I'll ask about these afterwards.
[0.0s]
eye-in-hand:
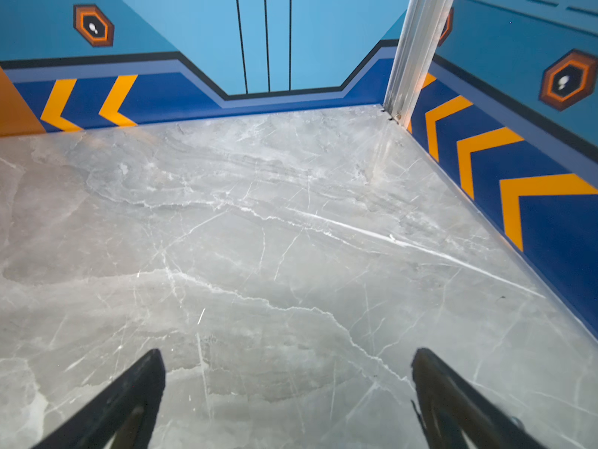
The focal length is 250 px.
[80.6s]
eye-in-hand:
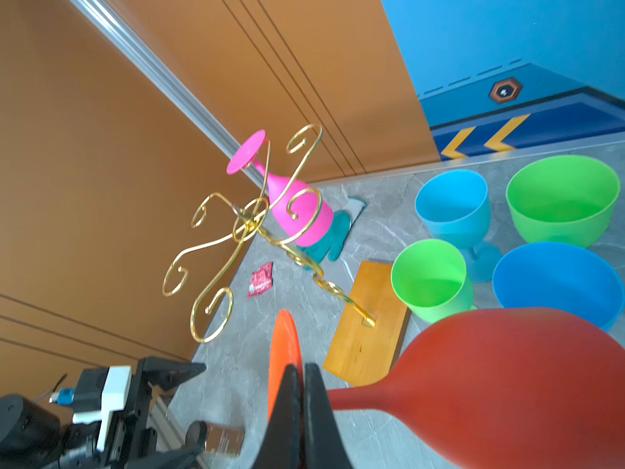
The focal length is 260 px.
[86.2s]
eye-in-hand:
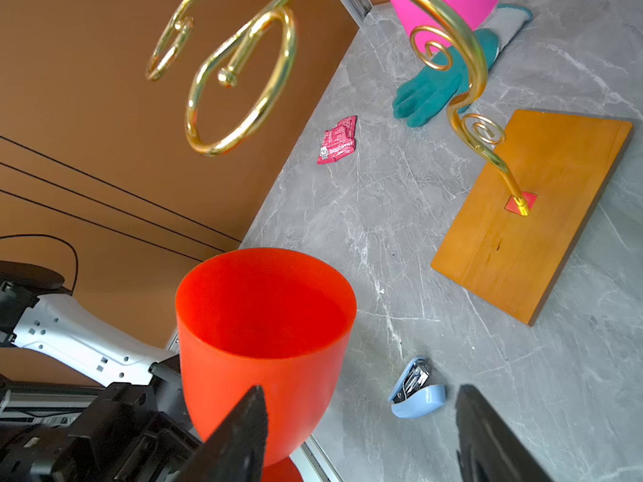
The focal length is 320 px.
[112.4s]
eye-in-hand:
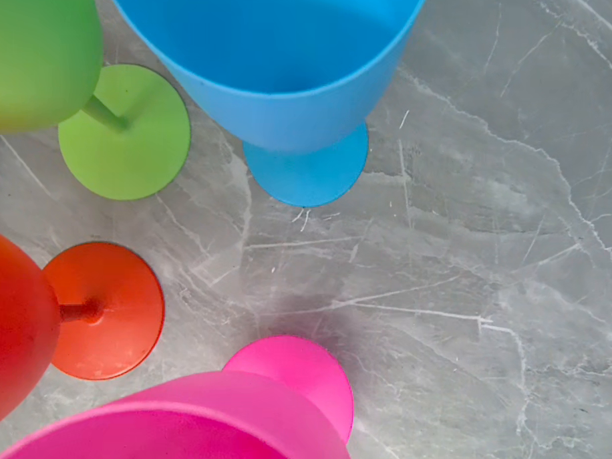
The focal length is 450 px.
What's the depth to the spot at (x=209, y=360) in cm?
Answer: 27.0 centimetres
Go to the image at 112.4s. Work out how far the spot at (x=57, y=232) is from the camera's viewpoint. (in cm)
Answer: 28.6 centimetres
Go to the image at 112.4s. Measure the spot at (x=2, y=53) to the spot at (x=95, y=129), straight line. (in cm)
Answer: 15.0 centimetres
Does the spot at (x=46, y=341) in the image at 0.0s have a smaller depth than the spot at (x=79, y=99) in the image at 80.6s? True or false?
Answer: true
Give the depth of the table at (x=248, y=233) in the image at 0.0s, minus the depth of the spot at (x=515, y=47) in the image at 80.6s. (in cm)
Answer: -16.2 centimetres
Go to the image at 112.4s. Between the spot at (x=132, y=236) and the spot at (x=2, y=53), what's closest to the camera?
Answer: the spot at (x=2, y=53)
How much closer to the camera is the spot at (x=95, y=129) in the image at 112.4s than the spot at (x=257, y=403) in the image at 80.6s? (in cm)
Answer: 26.7 centimetres
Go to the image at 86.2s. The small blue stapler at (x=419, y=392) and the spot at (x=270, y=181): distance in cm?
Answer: 59.0 centimetres
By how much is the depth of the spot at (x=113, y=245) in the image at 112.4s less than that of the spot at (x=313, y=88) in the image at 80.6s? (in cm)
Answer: 32.0 centimetres
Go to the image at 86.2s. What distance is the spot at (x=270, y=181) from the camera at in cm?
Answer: 79.4 centimetres
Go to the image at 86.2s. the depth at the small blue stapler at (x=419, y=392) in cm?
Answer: 32.7 centimetres
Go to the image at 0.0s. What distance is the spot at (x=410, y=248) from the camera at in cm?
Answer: 24.2 centimetres
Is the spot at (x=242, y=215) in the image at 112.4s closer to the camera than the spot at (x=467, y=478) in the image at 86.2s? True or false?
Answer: false
